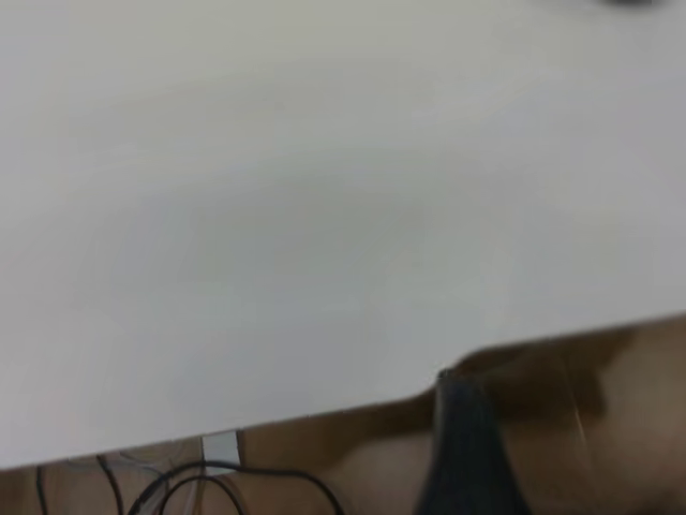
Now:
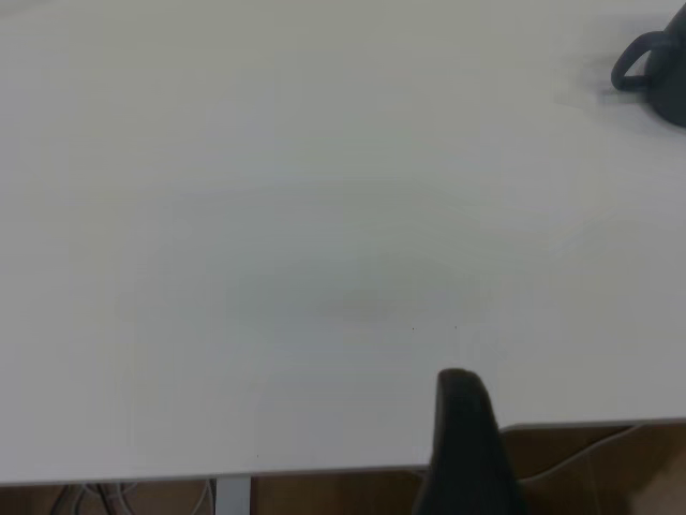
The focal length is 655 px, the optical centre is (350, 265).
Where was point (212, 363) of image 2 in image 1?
[167, 326]
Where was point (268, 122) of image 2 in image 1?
[190, 55]
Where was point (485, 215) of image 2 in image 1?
[434, 135]
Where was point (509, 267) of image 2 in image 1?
[464, 189]
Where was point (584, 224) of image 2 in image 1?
[537, 133]
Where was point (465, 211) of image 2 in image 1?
[413, 133]
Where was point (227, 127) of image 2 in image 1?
[146, 65]
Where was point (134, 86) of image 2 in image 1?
[35, 29]
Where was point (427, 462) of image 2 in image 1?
on the gripper
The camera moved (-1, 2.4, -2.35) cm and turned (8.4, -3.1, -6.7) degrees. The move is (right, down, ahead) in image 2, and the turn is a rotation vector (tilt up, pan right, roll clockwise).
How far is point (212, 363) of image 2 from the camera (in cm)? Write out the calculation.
Same point in image 1: (167, 326)
Lens distortion: small
Without the rotation = (167, 326) rotated by (-8.4, 3.1, 6.7) degrees = (190, 403)
Disparity in y = 403 − 363 = 40 px
Pixels from centre = 403 − 265 = 138 px
Depth = (focal length × move down − pixels from centre × move ahead) / disparity = (655 × 2.4 − 138 × (-2.35)) / 40 = (1572 − (-324.3)) / 40 = 1896.3 / 40 = 47.4 cm
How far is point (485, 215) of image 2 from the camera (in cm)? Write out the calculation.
Same point in image 1: (434, 135)
Lens distortion: small
Without the rotation = (434, 135) rotated by (-8.4, 3.1, 6.7) degrees = (478, 244)
Disparity in y = 244 − 215 = 29 px
Pixels from centre = 244 − 265 = -21 px
Depth = (focal length × move down − pixels from centre × move ahead) / disparity = (655 × 2.4 − (-21) × (-2.35)) / 29 = (1572 − 49.35) / 29 = 1522.65 / 29 = 52.5 cm
